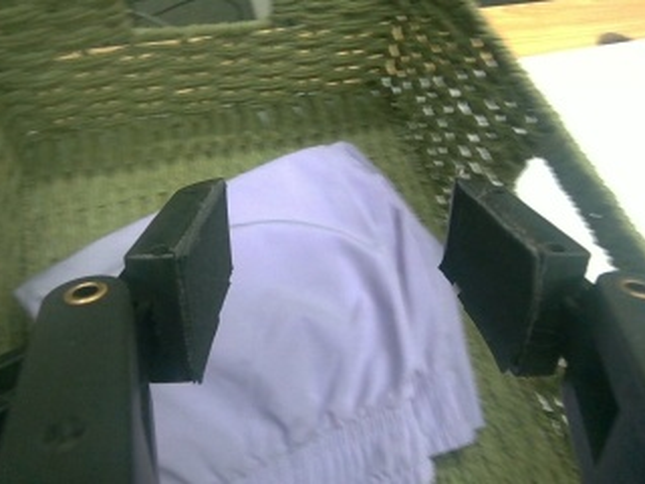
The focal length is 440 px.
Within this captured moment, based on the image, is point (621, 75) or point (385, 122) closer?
point (385, 122)

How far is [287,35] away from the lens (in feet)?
0.890

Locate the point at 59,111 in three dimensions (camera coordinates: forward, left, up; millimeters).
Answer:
(263, 161, 80)

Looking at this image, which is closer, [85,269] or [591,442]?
[591,442]

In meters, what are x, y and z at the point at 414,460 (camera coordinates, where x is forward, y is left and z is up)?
(0.190, -0.040, -0.095)

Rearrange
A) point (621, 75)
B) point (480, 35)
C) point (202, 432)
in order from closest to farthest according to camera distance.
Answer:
point (202, 432), point (480, 35), point (621, 75)

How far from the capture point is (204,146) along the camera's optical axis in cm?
29.2

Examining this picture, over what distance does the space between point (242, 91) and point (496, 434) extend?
0.854ft

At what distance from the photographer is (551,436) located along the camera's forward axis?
23.0cm

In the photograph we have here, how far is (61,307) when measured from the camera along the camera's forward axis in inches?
2.74

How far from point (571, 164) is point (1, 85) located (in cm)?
29.2

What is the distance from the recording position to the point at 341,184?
0.259 m

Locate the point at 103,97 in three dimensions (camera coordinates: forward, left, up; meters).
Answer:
(0.266, 0.135, 0.089)

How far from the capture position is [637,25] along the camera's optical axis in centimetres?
46.8

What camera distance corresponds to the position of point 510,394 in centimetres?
24.0

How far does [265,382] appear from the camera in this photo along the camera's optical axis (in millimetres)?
178

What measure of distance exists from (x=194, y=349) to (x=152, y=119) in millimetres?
254

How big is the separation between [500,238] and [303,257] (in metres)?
0.141

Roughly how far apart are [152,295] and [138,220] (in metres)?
0.181

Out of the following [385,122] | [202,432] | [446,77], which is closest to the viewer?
[202,432]

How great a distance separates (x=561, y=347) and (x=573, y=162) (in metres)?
0.124

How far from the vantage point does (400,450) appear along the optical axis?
0.190m

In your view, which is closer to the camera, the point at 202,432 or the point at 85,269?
the point at 202,432
